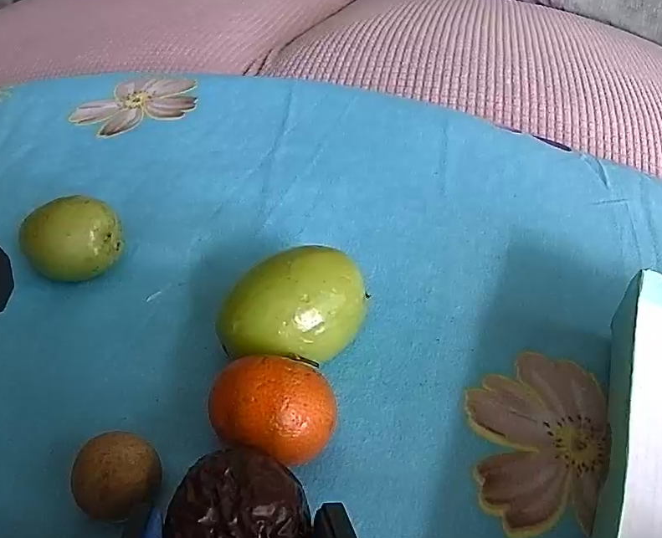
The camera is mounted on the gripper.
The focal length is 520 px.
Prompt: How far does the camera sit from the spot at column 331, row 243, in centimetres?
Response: Approximately 21.2 cm.

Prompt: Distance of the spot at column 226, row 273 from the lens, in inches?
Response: Around 7.8 in.

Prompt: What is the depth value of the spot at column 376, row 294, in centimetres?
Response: About 19.3 cm.

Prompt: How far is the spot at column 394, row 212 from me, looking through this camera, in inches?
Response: It's about 8.9 in away.

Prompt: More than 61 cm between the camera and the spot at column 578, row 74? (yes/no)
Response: No

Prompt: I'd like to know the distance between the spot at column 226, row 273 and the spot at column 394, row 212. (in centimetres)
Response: Around 7.9 cm, point to point.

